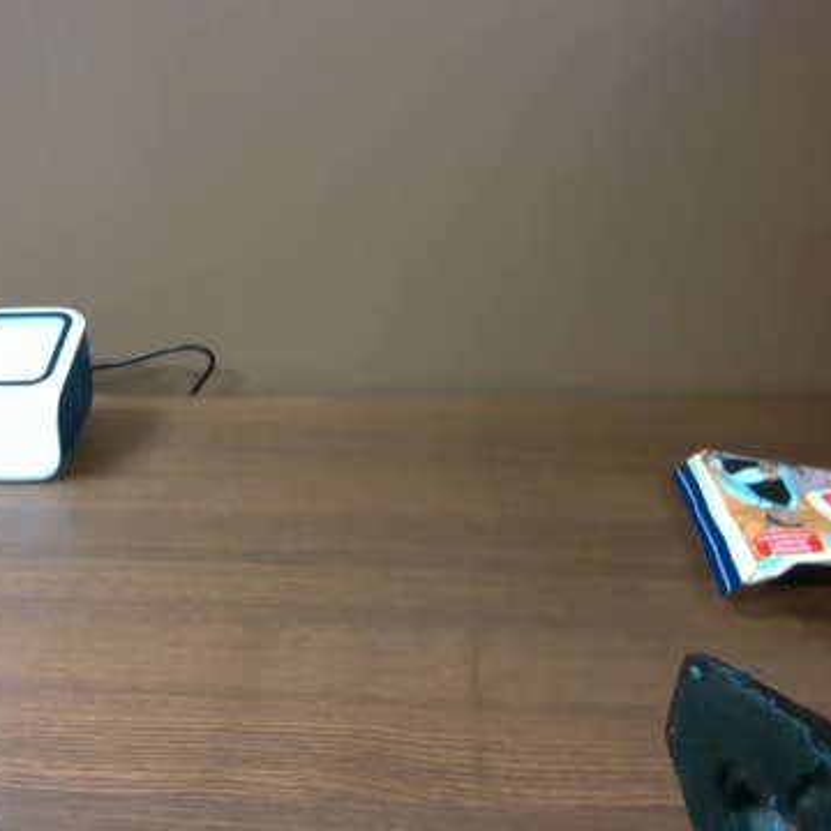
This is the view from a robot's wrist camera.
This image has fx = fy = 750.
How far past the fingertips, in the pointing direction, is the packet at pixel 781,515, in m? 0.272
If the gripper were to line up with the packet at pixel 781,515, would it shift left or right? right
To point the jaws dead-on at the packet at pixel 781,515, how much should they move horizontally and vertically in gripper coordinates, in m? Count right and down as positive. [0.253, 0.146]
